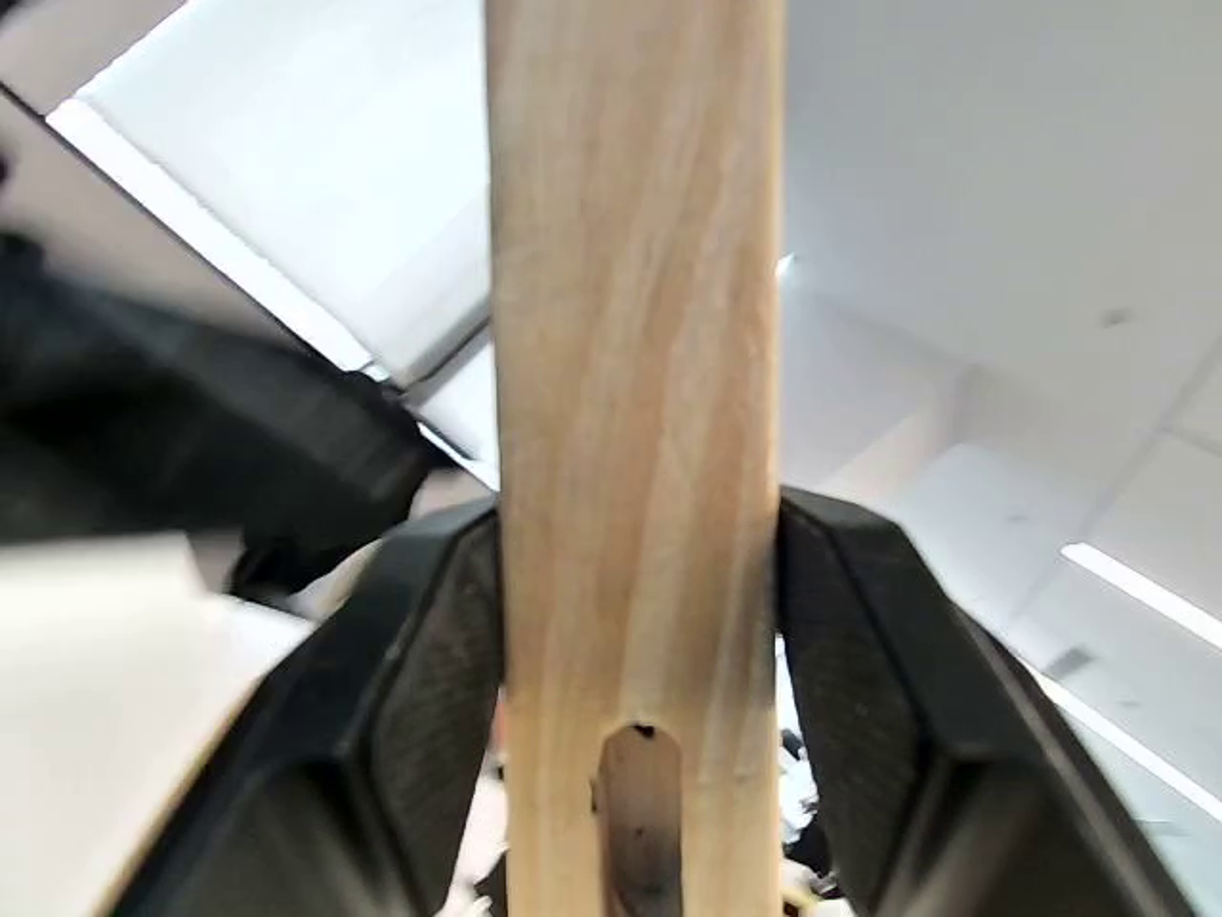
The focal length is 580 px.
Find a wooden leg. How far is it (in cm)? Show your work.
Position in the image: (634, 106)
Edges: (503, 458), (772, 458)
Size in the image = 772 - 503 = 269 px
Actual size ~ 3.7 cm
Distance = focal length * actual size / size in the image = 580 * 3.7 / 269 = 8.0 cm
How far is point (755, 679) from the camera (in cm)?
8.2
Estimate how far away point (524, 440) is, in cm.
8.0
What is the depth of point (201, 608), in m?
0.679
